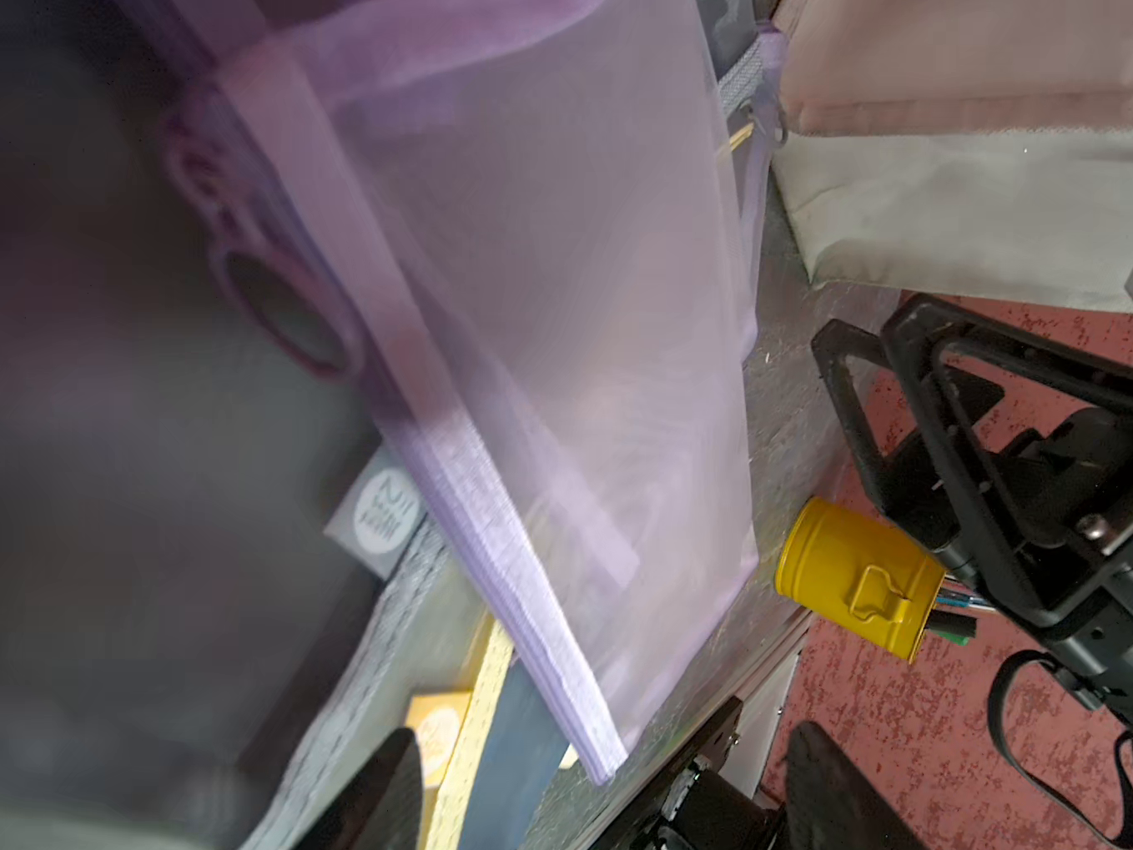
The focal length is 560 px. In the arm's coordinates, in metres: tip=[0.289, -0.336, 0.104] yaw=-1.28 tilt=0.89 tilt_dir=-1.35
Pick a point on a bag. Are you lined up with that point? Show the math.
Bag: pixel (1067, 199)
Where the gripper would land, going straight down: (432, 607)
Error right in the image ≈ 0.269 m
Error up in the image ≈ 0.053 m
Image right, in the arm's axes = (cos(yaw), sin(yaw)) = (cos(-1.28), sin(-1.28)) = (0.287, -0.958)
Image up, in the arm's axes = (-sin(yaw), cos(yaw)) = (0.958, 0.287)
Move = error right · image right + error up · image up = 0.269 · (0.287, -0.958) + 0.053 · (0.958, 0.287) = (0.128, -0.242) m
Target = tip + move = (0.289, -0.336) + (0.128, -0.242) = (0.417, -0.578) m
Length of the move = √(0.128² + (-0.242)²) = 0.274 m
Lined up (within 0.02 m)? 0.274 ≥ 0.02, so no
